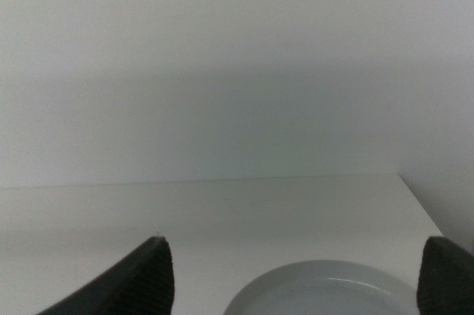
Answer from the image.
[request] Give me the in-plane correction for aiming the gripper at the grey bowl seen at column 324, row 294. Tell me briefly.
[reply] Roughly 4.3 centimetres to the right and 18.4 centimetres down.
[request] From the tips of the fingers, how far forward along the approach axis is the grey bowl seen at column 324, row 294? Tell me briefly.
[reply] 22.5 centimetres forward.
